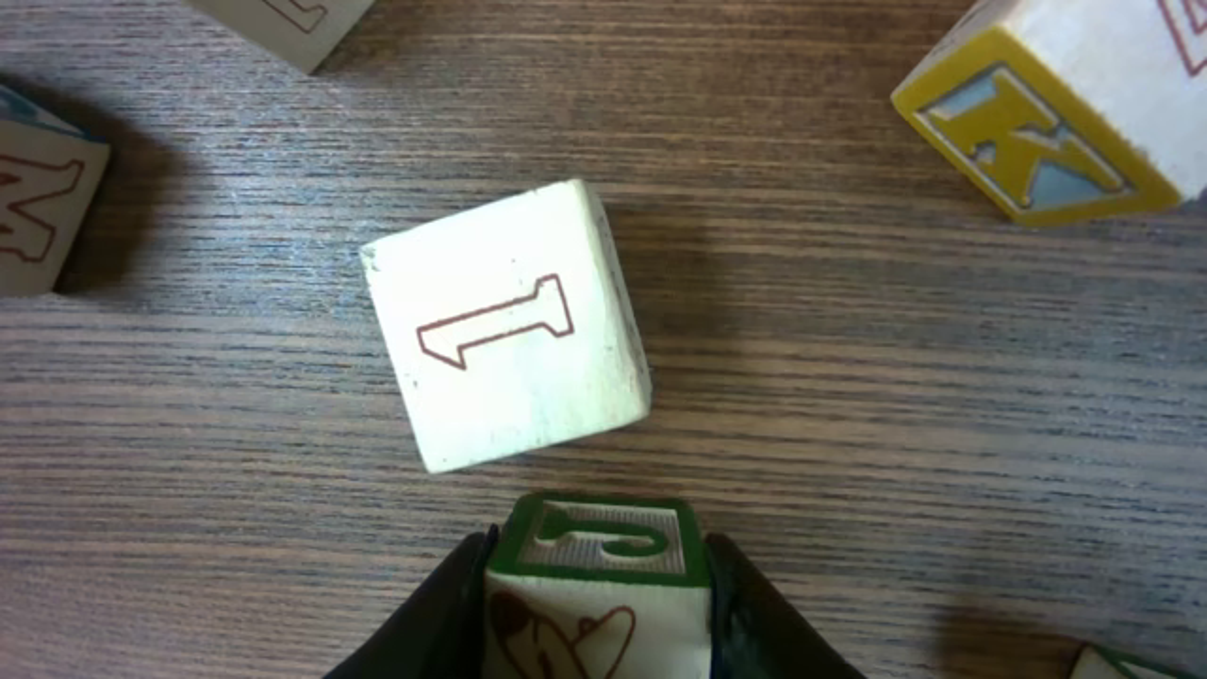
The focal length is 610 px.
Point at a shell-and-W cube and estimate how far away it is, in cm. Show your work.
Location: (596, 572)
Opposite edges: (487, 586), (710, 586)
Size in the image = 710 - 487 = 223 px
Actual size: about 2.8 cm
Distance = focal length * actual size / size in the image = 610 * 2.8 / 223 = 7.7 cm
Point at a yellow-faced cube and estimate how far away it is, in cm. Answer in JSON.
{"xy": [1053, 95], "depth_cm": 6.8}
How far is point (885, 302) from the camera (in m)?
0.10
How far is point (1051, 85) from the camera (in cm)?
6.8
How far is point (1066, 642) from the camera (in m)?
0.10
